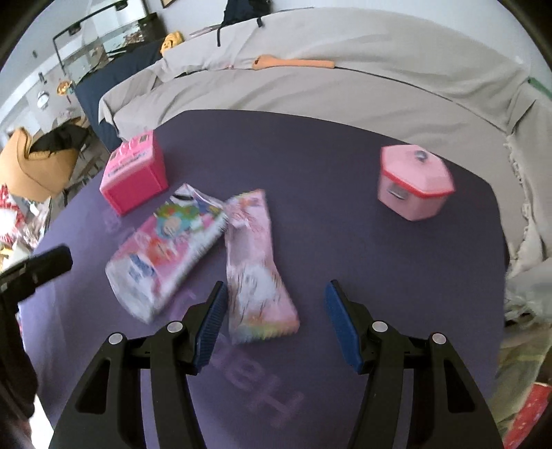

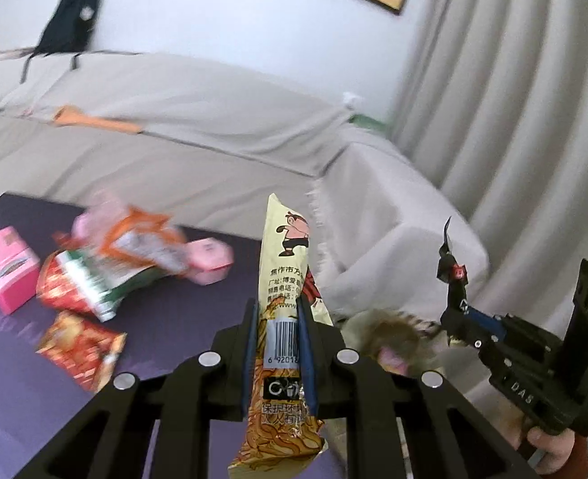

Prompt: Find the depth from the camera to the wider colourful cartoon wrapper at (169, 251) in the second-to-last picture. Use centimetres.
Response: 14.6 centimetres

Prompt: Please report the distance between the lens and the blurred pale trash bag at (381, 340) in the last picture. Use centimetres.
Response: 44.2 centimetres

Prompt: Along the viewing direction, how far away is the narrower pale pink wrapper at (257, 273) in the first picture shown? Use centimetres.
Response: 13.2 centimetres

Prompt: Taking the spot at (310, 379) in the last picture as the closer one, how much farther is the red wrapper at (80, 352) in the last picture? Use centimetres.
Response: 11.7 centimetres

